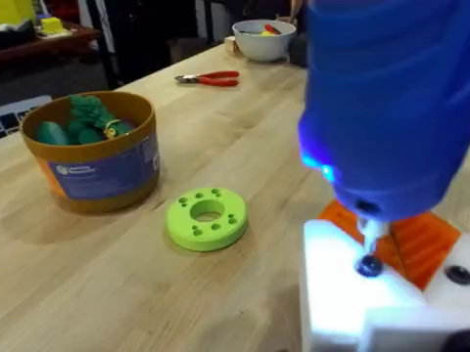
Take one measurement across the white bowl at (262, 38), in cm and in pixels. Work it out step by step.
True span ≈ 12.3 cm
Opposite edges: (236, 41), (289, 41)
Apparent span = 289 − 236 = 53 px
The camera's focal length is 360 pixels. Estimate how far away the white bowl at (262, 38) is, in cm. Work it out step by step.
Depth = focal length × true span / apparent span = 360 × 12.3 / 53 = 83.5 cm
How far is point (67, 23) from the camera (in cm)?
149.8
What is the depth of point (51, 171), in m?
0.370
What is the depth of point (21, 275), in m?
0.343
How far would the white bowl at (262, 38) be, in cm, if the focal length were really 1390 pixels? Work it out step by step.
Depth = focal length × true span / apparent span = 1390 × 12.3 / 53 = 322.6 cm
